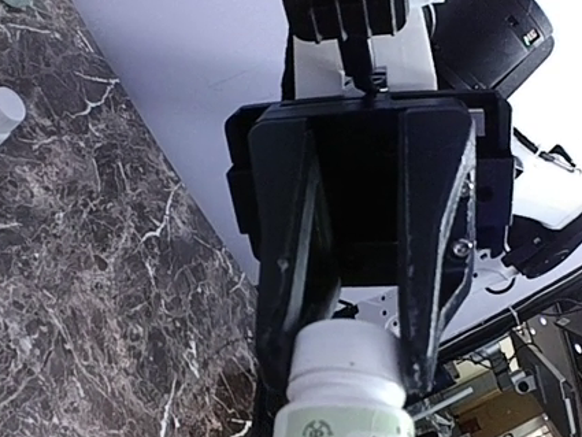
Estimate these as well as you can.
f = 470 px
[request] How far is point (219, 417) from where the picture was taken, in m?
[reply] Approximately 0.437 m.
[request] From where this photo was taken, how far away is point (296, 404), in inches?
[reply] Close to 3.5 in.
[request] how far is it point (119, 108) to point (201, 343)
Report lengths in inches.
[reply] Somewhere around 12.6 in.
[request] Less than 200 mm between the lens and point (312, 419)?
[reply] yes
